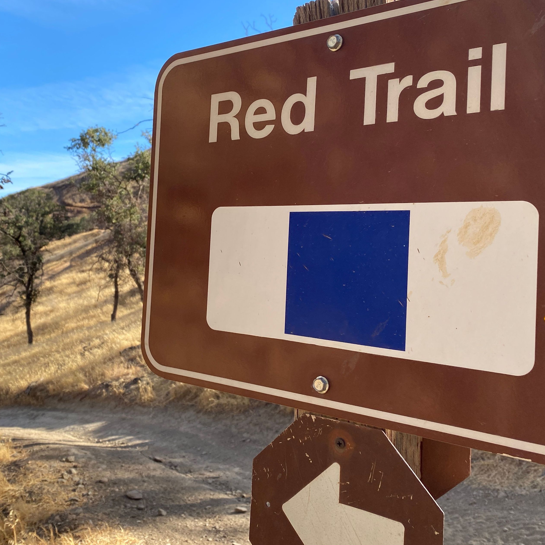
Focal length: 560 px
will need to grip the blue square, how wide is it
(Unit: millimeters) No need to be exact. About 121 millimetres.
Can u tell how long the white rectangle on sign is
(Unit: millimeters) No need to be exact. About 288 millimetres.
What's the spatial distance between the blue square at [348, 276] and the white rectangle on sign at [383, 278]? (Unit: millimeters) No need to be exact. About 32 millimetres.
